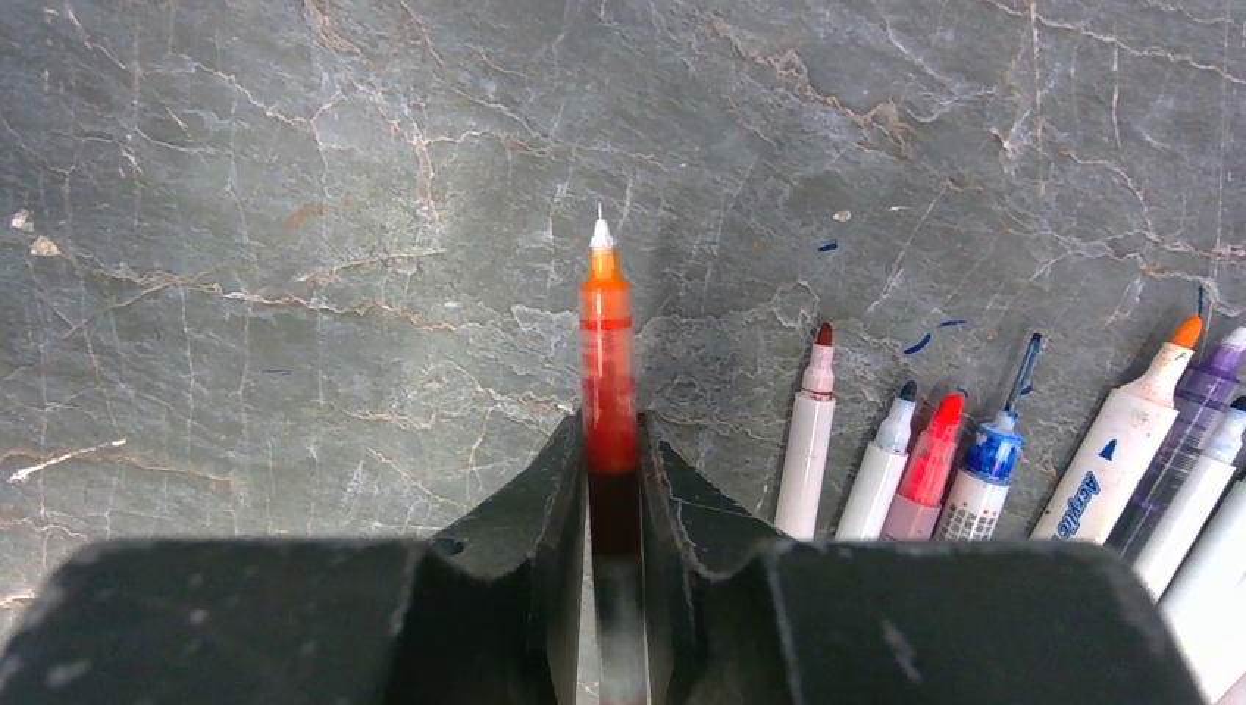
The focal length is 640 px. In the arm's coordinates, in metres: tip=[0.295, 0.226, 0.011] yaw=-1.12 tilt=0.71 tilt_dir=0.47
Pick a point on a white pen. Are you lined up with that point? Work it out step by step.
White pen: at (880, 470)
Going straight down, the gripper lands at: (613, 425)
Error right in the picture ≈ 0.062 m
Error up in the picture ≈ -0.010 m
Picture right, in the arm's axes = (cos(yaw), sin(yaw)) = (cos(-1.12), sin(-1.12)) = (0.436, -0.900)
Picture up, in the arm's axes = (-sin(yaw), cos(yaw)) = (0.900, 0.436)
Move = error right × picture right + error up × picture up = 0.062 × (0.436, -0.900) + (-0.010) × (0.900, 0.436) = (0.018, -0.060) m
Target = tip + move = (0.295, 0.226) + (0.018, -0.060) = (0.313, 0.166) m
Distance to move = √(0.018² + (-0.060)²) = 0.063 m
Lined up (within 0.02 m)? 0.063 ≥ 0.02, so no
